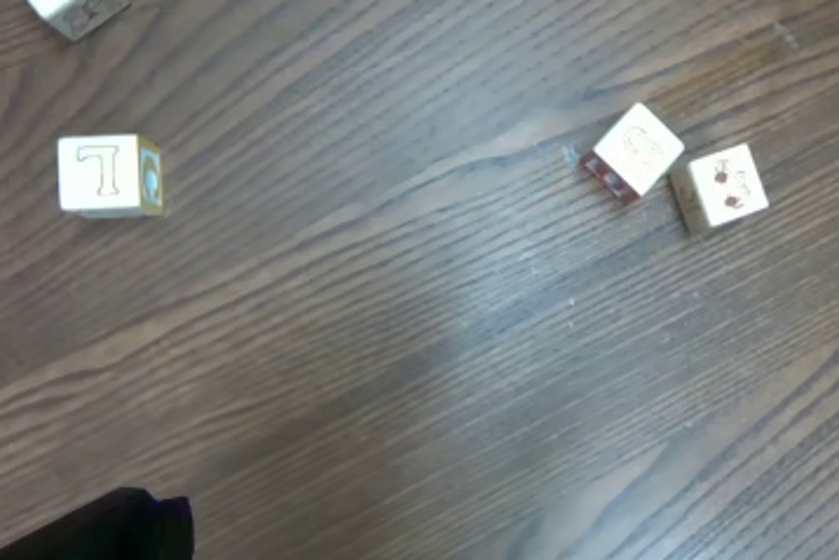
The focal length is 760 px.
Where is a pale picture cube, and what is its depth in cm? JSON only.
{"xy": [108, 167], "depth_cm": 30.1}
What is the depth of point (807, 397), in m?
0.368
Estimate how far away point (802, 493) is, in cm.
36.5
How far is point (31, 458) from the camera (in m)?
0.320
